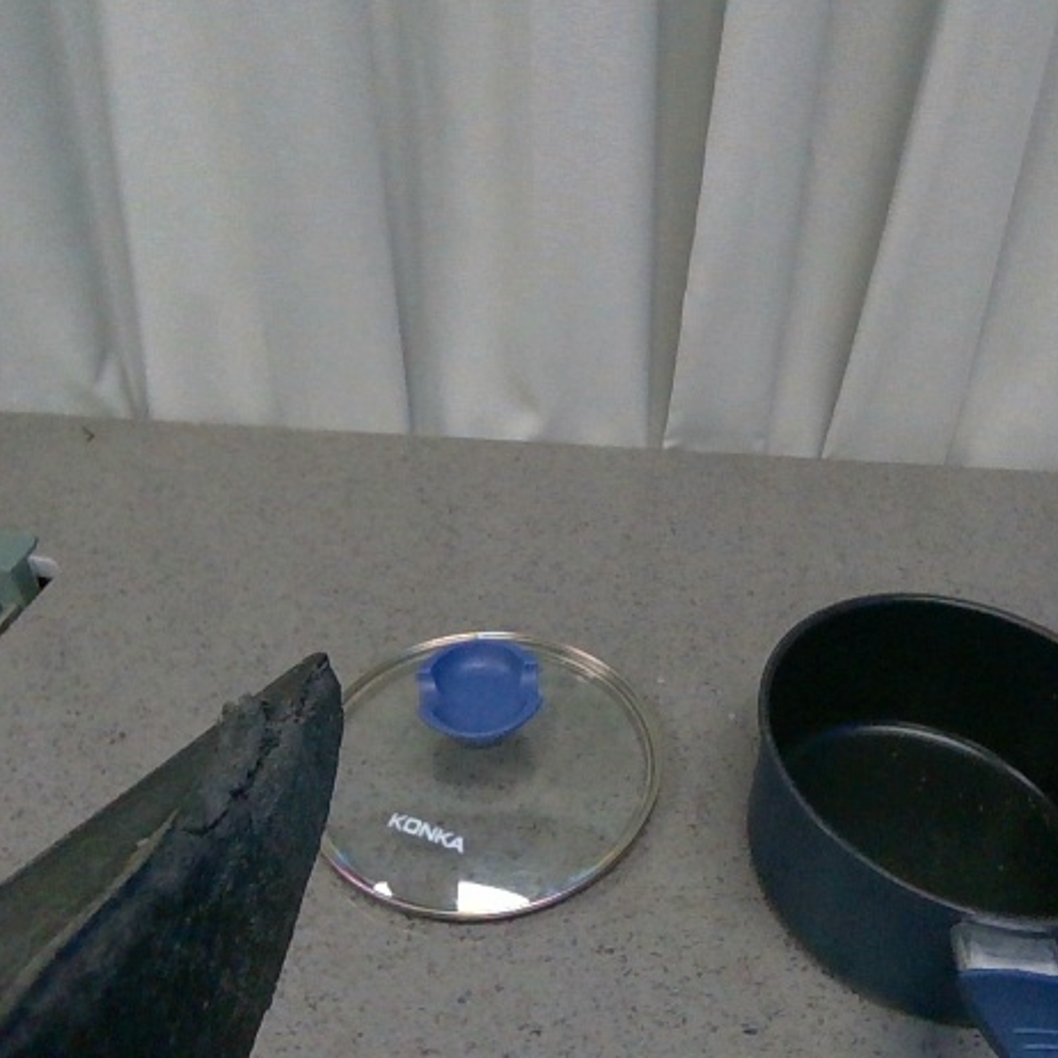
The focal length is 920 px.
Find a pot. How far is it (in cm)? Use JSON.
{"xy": [940, 846], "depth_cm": 41.4}
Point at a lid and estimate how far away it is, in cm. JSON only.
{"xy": [498, 770], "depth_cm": 44.2}
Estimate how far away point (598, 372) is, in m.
0.674
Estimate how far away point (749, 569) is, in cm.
59.2
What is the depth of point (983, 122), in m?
0.564
